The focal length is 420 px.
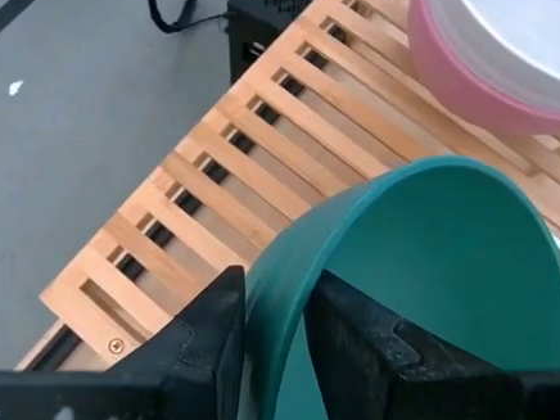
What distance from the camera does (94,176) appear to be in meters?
1.248

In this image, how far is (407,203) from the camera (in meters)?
0.154

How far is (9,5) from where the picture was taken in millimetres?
1353

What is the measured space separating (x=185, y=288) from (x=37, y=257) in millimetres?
1149

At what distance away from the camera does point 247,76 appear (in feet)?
0.934

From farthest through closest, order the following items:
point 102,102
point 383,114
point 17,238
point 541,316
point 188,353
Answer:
point 102,102
point 17,238
point 383,114
point 541,316
point 188,353

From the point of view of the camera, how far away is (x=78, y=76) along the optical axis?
4.326ft

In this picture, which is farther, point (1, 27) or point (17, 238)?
point (1, 27)

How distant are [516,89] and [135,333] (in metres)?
0.240

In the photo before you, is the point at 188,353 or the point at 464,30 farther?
the point at 464,30

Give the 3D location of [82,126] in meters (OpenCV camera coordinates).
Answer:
(-0.633, -0.268, 1.281)

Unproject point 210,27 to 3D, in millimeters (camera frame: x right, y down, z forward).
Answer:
(-240, -617, 1398)

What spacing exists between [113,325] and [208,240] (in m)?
0.076

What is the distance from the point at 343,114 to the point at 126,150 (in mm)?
1125

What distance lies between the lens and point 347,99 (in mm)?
288

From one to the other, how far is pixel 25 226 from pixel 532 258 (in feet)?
4.422

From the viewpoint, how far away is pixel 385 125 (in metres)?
0.286

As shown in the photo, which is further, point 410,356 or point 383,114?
point 383,114

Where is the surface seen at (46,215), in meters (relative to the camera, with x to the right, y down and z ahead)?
(-0.713, 0.016, 1.207)

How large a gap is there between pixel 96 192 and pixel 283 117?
111.0cm

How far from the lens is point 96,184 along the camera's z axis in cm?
124.3

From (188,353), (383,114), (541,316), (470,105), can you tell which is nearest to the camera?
(188,353)

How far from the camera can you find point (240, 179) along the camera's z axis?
0.876 ft
